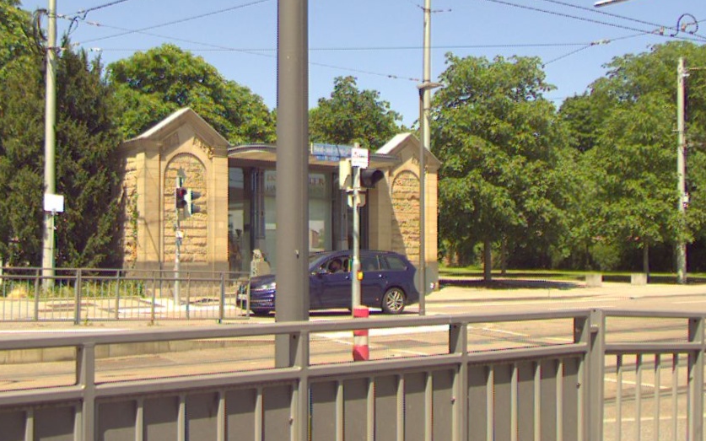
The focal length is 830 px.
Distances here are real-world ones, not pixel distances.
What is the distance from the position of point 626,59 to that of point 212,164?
123 ft

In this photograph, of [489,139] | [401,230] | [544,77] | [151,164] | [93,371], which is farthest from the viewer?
[544,77]

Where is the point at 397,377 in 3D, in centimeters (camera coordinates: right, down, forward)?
(47, 170, 959)

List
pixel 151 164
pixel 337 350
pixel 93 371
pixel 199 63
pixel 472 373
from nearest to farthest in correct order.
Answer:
1. pixel 93 371
2. pixel 472 373
3. pixel 337 350
4. pixel 151 164
5. pixel 199 63

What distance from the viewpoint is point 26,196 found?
71.9 ft

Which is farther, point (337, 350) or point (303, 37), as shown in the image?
point (337, 350)

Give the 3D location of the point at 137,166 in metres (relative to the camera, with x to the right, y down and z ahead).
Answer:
(-6.23, -1.50, 23.30)

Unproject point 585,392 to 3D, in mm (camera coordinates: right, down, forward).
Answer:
(2314, 1692, 9043)

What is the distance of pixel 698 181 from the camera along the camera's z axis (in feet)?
139

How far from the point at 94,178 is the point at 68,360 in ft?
45.3

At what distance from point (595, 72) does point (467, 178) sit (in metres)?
26.3

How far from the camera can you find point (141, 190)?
2316 cm

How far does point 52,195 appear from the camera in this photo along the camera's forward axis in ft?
72.7

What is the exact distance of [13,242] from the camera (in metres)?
22.1

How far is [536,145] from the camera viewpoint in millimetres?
35341

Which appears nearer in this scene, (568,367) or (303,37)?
(303,37)

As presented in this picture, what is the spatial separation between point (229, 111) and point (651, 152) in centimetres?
2144

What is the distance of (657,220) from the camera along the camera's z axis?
42888 mm

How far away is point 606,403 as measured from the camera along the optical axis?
8390 mm

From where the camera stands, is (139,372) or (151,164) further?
(151,164)

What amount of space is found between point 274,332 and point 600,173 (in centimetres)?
3316

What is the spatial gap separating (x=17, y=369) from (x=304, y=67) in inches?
313

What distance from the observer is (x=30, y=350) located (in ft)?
33.8
